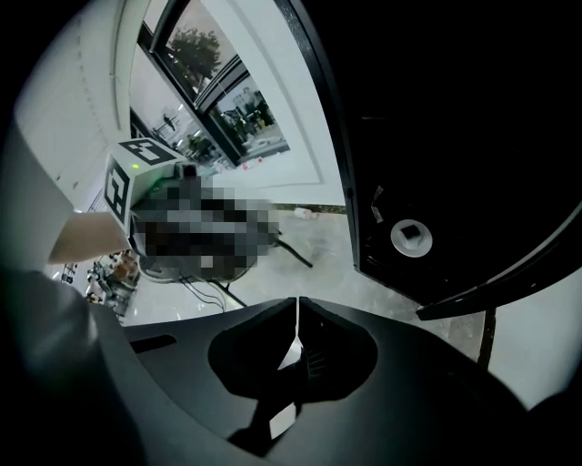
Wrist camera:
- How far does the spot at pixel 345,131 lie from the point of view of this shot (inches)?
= 7
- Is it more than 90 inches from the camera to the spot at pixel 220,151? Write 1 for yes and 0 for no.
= 0
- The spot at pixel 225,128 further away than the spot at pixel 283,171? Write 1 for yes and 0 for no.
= 1
